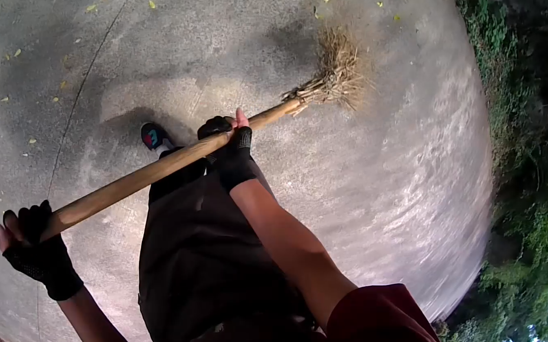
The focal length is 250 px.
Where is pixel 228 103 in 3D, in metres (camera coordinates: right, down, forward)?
(-0.207, -0.313, 1.116)

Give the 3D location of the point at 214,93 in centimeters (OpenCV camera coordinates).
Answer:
(-26.5, -35.2, 107.4)

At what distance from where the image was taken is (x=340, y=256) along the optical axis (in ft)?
6.995

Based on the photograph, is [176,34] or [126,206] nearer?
[176,34]

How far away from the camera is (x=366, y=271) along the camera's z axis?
2.465 m

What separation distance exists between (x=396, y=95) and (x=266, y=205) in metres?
1.529

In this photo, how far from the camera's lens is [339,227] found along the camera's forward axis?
1.870m

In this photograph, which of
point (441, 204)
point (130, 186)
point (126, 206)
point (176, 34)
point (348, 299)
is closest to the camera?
point (348, 299)

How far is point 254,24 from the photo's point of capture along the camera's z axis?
3.335ft

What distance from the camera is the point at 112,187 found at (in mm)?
304

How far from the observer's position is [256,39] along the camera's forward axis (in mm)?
1046

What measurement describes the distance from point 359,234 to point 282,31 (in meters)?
1.684

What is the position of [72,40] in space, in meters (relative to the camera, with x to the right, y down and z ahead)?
(-0.845, -0.549, 0.700)

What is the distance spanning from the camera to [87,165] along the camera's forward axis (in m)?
0.953

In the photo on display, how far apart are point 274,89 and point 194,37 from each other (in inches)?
17.82

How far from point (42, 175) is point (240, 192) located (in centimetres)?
115.1

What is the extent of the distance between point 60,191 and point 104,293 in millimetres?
802

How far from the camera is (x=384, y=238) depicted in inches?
88.99

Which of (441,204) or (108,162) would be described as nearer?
(108,162)

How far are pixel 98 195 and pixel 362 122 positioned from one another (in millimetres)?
1499

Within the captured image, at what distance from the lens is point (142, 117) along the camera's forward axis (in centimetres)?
99.1

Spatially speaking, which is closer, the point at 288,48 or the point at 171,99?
the point at 171,99

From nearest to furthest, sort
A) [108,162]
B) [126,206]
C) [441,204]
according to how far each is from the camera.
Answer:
[108,162] → [126,206] → [441,204]
